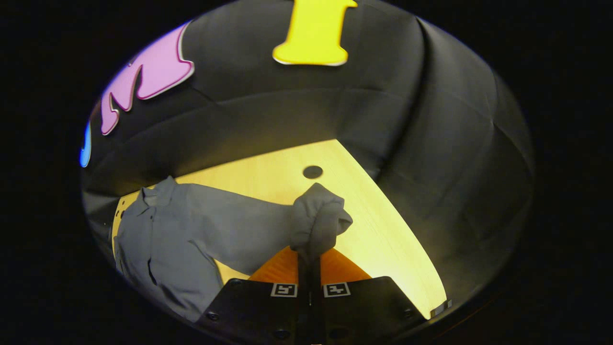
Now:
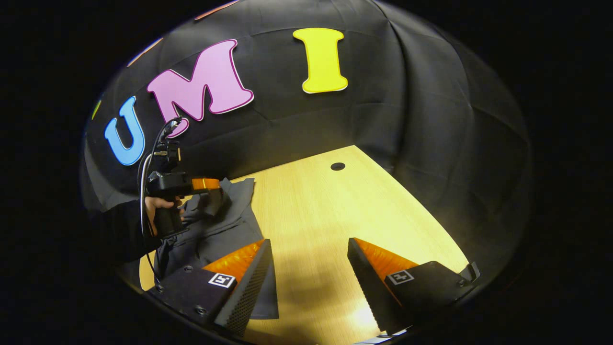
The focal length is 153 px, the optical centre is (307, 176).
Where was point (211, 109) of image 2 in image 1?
[139, 94]
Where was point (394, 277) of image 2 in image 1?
on the gripper
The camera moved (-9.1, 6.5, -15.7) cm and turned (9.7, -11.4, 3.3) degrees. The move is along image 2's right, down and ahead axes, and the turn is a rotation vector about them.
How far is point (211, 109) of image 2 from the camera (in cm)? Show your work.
Match in image 1: (139, 94)
Lens distortion: too large to triangulate
Depth ≈ 37.9 cm
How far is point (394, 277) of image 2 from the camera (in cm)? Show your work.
Match in image 1: it moves with the camera, so can't triangulate
Depth ≈ 6.2 cm
